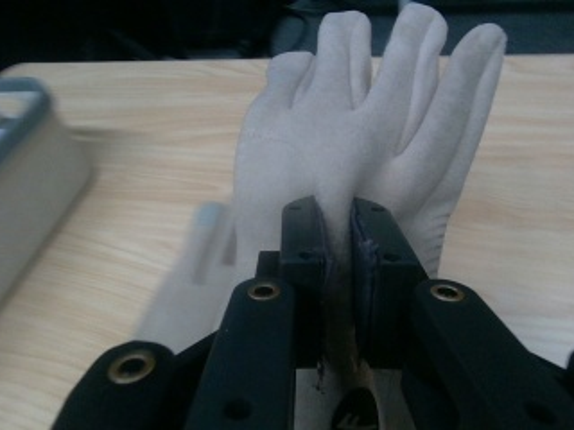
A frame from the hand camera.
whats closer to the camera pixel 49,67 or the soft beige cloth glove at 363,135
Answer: the soft beige cloth glove at 363,135
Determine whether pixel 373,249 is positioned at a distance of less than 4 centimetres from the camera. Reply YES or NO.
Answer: NO
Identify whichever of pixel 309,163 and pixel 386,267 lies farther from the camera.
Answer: pixel 309,163
